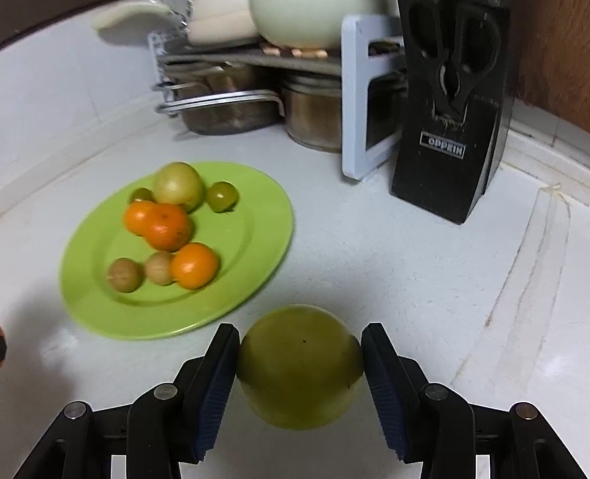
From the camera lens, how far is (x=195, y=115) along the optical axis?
1.400 ft

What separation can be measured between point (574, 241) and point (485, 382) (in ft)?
0.69

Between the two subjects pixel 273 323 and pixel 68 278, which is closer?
pixel 273 323

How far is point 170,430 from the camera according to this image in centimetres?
6.4

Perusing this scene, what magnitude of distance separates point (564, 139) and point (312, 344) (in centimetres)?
41.4

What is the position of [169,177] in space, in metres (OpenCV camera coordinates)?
(-0.115, -0.056, 0.273)

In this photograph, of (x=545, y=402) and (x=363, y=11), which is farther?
(x=363, y=11)

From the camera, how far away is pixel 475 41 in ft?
0.52

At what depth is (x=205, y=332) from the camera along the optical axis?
208mm

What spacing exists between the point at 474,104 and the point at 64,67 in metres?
0.55

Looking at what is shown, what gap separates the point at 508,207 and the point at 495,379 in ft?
0.66

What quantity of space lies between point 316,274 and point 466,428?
0.614 ft

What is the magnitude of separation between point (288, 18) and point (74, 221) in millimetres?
327

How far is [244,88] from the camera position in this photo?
39.3 centimetres

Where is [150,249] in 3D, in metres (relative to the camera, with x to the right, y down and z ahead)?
(-0.130, 0.009, 0.267)

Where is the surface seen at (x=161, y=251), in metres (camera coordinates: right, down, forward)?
(-0.103, 0.009, 0.233)

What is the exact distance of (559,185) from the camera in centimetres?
29.4

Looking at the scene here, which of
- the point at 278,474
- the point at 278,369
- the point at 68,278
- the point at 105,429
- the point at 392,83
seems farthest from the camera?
the point at 392,83

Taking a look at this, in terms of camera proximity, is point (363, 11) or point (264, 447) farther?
point (363, 11)

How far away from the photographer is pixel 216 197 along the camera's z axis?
0.930 ft

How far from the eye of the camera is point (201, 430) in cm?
6.7

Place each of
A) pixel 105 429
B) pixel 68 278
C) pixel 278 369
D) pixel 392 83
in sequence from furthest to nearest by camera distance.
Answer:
pixel 392 83 > pixel 68 278 > pixel 278 369 > pixel 105 429

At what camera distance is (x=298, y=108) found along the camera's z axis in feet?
1.18
